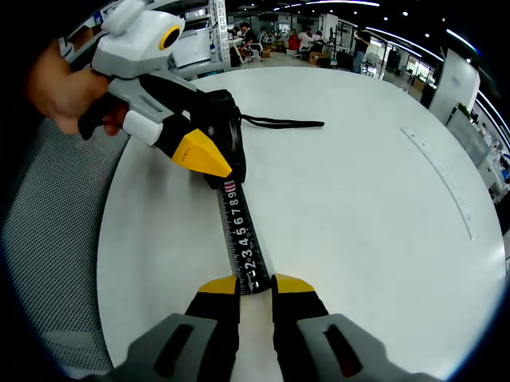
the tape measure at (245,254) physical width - 1.0 inches
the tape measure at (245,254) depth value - 4.8 inches
